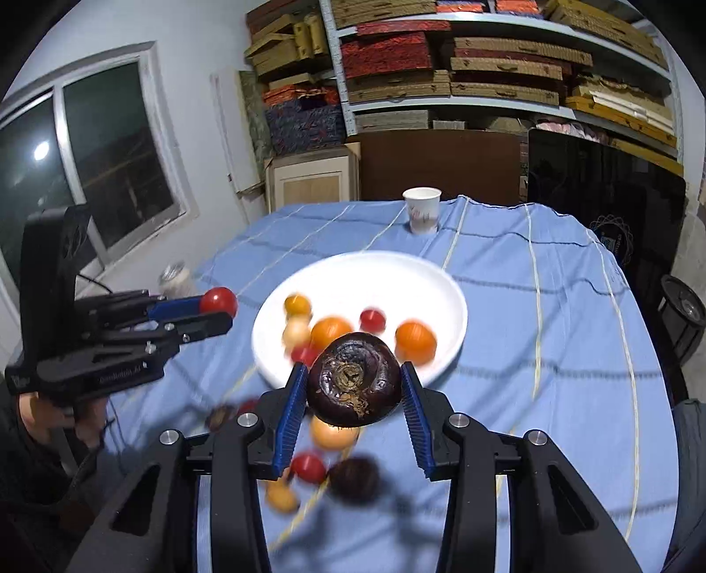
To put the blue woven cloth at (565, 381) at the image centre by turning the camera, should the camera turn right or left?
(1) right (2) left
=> 1
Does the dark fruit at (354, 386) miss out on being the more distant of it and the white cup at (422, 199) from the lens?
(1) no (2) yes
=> 2
